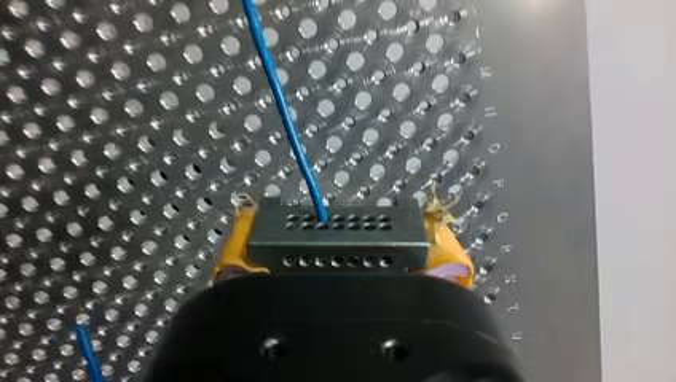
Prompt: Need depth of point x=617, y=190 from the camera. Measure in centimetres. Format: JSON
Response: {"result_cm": 26.0}

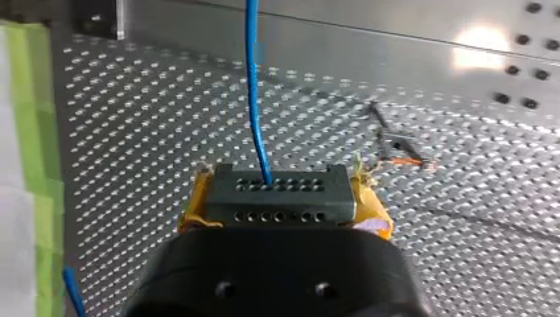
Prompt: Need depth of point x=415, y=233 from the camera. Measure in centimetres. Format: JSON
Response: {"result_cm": 49.3}

